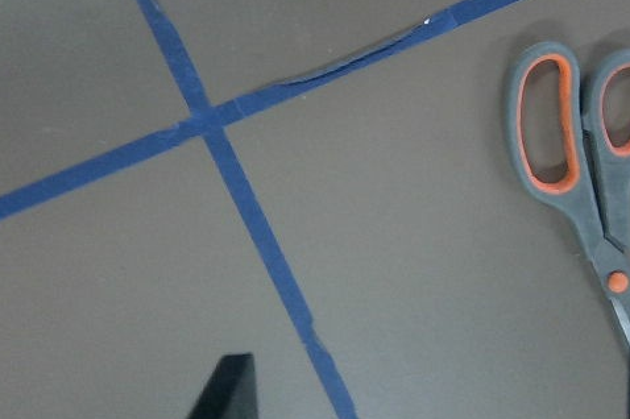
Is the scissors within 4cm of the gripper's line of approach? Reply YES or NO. NO
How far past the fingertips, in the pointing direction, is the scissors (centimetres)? About 12.8cm.
